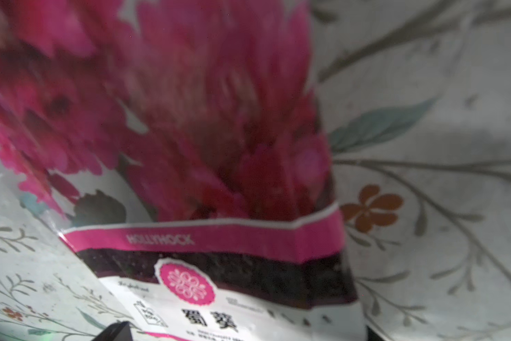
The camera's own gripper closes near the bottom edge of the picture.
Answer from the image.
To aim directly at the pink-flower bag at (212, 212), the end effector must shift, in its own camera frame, up.
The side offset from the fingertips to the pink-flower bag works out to 0.9 cm to the left.
